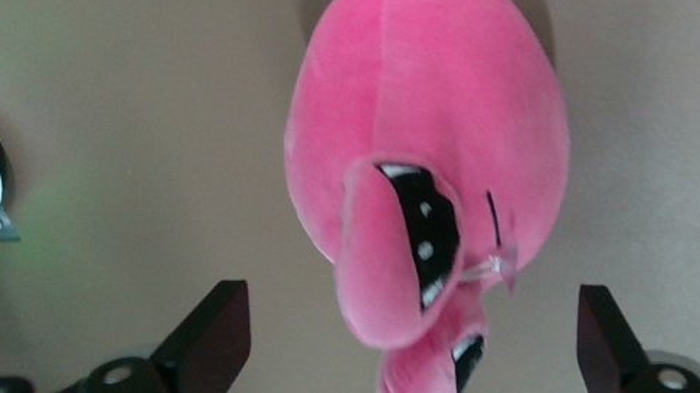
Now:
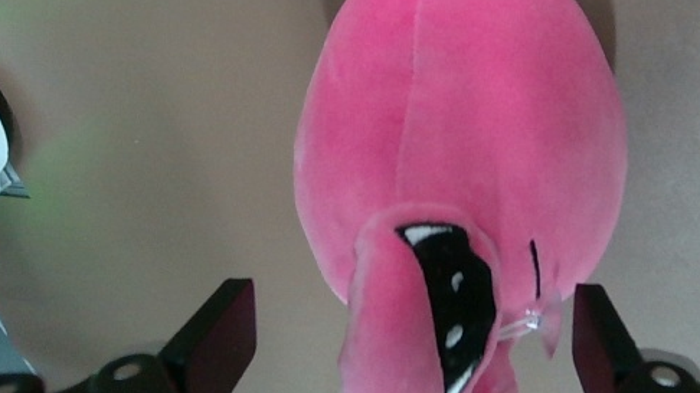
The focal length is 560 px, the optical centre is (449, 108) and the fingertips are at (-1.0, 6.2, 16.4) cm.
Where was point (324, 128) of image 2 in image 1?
[311, 114]
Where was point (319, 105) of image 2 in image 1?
[305, 96]
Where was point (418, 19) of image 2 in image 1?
[384, 19]
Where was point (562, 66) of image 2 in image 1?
[504, 51]
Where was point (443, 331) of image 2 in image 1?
[416, 243]
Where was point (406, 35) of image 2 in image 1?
[375, 32]
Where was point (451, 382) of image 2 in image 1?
[425, 285]
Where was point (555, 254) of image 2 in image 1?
[509, 205]
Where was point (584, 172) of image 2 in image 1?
[528, 135]
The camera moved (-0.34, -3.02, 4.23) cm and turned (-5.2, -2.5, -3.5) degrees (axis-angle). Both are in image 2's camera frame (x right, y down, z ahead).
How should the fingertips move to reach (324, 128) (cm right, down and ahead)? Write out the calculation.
Same point in image 1: (311, 114)
Lens distortion: small
Without the rotation = (311, 114) rotated by (5.2, 2.5, 3.5) degrees = (338, 56)
Parallax in y = 56 - 128 = -72 px
Pixels from centre = 56 - 108 = -52 px
Depth = (focal length * move down - pixels from centre * move ahead) / parallax = (560 * (-3.02) - (-52) * 4.23) / (-72) = (-1691.2 - (-219.96)) / (-72) = -1471.24 / (-72) = 20.4 cm
Right of the camera = (x - centre x) * depth / focal length = (324 - 449) * 20.4 / 560 = -4.6 cm
Down from the camera = (y - centre y) * depth / focal length = (128 - 108) * 20.4 / 560 = 0.7 cm
From the fingertips = (right, down, depth) - fingertips = (-4.6, 0.7, 20.4) - (-1.0, 6.2, 16.4) = (-3.6, -5.5, 4.0) cm
Would the fingertips close on that exact spot? no
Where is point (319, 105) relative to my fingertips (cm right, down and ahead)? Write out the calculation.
Same point in image 1: (305, 96)
Lens distortion: small
Without the rotation = (305, 96) rotated by (5.2, 2.5, 3.5) degrees = (332, 37)
Parallax in y = 37 - 105 = -68 px
Pixels from centre = 37 - 108 = -71 px
Depth = (focal length * move down - pixels from centre * move ahead) / parallax = (560 * (-3.02) - (-71) * 4.23) / (-68) = (-1691.2 - (-300.33)) / (-68) = -1390.87 / (-68) = 20.5 cm
Right of the camera = (x - centre x) * depth / focal length = (319 - 449) * 20.5 / 560 = -4.8 cm
Down from the camera = (y - centre y) * depth / focal length = (105 - 108) * 20.5 / 560 = -0.1 cm
From the fingertips = (right, down, depth) - fingertips = (-4.8, -0.1, 20.5) - (-1.0, 6.2, 16.4) = (-3.8, -6.3, 4.1) cm
Would the fingertips close on that exact spot? no
